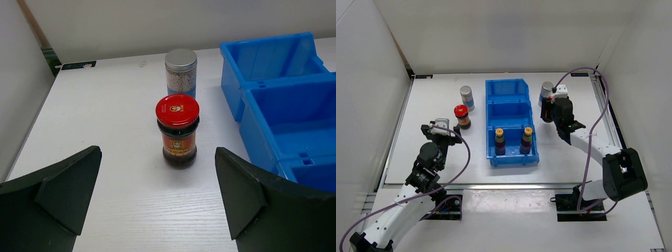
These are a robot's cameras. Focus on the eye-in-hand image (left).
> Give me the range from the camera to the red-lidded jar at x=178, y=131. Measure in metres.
Depth: 0.306 metres.
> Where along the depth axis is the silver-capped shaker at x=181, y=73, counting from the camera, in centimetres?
Depth: 36.5 centimetres.
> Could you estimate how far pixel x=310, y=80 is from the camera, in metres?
Looks like 0.355 metres.
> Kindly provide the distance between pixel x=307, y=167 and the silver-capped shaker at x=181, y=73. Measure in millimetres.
The distance is about 237 millimetres.
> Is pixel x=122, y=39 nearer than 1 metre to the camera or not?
yes
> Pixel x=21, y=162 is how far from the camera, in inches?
17.2 inches from the camera.
